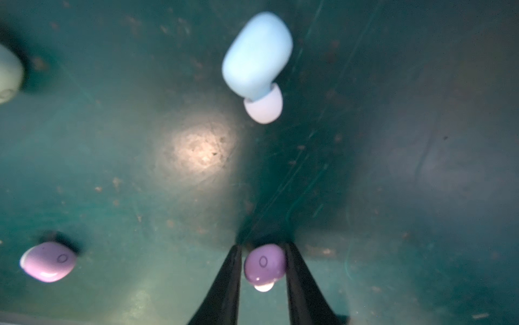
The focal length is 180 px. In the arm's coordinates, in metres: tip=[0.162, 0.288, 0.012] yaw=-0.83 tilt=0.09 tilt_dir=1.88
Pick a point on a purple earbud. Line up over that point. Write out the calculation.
Purple earbud: pixel (263, 262)
Where the gripper would land: (269, 257)
Error right in the picture ≈ -0.002 m
Error up in the picture ≈ 0.006 m (measured in the arm's xy plane; from this camera angle, the point appears below the landing spot)
Picture right, in the arm's axes = (cos(yaw), sin(yaw)) = (cos(-0.83), sin(-0.83)) = (0.675, -0.738)
Picture up, in the arm's axes = (-sin(yaw), cos(yaw)) = (0.738, 0.675)
Move = error right · picture right + error up · picture up = -0.002 · (0.675, -0.738) + 0.006 · (0.738, 0.675) = (0.003, 0.006) m
New position = tip + move = (0.162, 0.288) + (0.003, 0.006) = (0.165, 0.294) m
Length of the move = √(0.003² + 0.006²) = 0.007 m
Already lined up (within 0.02 m)? 0.007 < 0.02, so yes
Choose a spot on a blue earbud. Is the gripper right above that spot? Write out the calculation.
Blue earbud: pixel (257, 62)
Where the gripper would land: (269, 257)
Error right in the picture ≈ -0.006 m
Error up in the picture ≈ 0.085 m
Picture right, in the arm's axes = (cos(yaw), sin(yaw)) = (cos(-0.83), sin(-0.83)) = (0.675, -0.738)
Picture up, in the arm's axes = (-sin(yaw), cos(yaw)) = (0.738, 0.675)
Move = error right · picture right + error up · picture up = -0.006 · (0.675, -0.738) + 0.085 · (0.738, 0.675) = (0.059, 0.062) m
New position = tip + move = (0.162, 0.288) + (0.059, 0.062) = (0.221, 0.350) m
Length of the move = √(0.059² + 0.062²) = 0.086 m
Lined up (within 0.02 m)? 0.086 ≥ 0.02, so no
